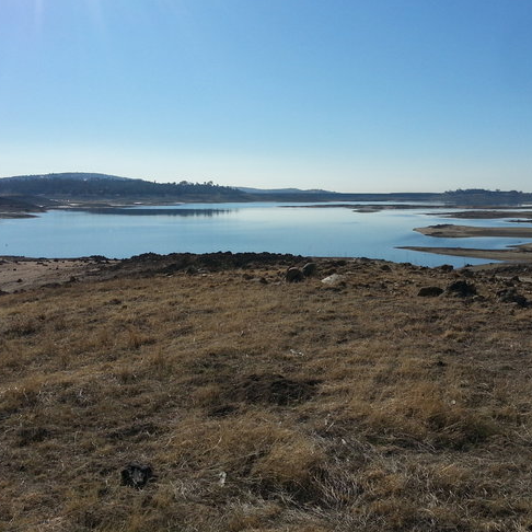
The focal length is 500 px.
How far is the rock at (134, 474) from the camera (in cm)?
450.0
